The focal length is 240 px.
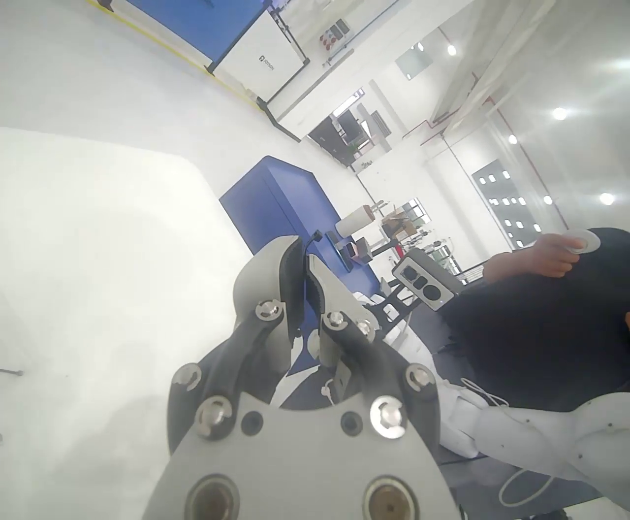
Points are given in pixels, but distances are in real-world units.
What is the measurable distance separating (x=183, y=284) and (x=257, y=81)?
4250 millimetres

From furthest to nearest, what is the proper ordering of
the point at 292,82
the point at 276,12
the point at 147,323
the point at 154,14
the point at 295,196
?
1. the point at 292,82
2. the point at 276,12
3. the point at 154,14
4. the point at 295,196
5. the point at 147,323

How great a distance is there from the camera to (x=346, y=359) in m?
0.082

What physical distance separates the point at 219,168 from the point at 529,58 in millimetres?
6591

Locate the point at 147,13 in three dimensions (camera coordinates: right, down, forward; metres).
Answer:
(-1.542, -2.396, 2.038)

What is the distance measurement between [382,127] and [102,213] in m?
6.905

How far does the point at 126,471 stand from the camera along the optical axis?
0.238 meters

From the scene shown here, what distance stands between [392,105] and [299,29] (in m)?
3.209

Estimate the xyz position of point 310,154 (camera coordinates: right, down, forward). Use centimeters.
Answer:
(10.0, -229.9, 512.6)

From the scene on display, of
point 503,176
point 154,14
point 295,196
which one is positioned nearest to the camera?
point 295,196

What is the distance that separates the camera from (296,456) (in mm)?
52

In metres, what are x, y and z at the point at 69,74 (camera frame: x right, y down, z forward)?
(-1.390, -1.085, 1.219)

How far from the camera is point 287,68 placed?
11.934 ft

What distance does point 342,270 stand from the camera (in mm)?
775

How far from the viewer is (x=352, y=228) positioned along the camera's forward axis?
92.7cm

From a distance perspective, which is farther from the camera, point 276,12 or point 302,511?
point 276,12

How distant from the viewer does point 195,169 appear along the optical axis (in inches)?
24.35

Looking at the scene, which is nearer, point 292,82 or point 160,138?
point 160,138

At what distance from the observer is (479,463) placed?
0.412 meters

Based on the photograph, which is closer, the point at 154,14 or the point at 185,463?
the point at 185,463

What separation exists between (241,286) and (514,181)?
8.052 meters

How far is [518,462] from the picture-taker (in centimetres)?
33.5

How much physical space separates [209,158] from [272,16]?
2.347 m
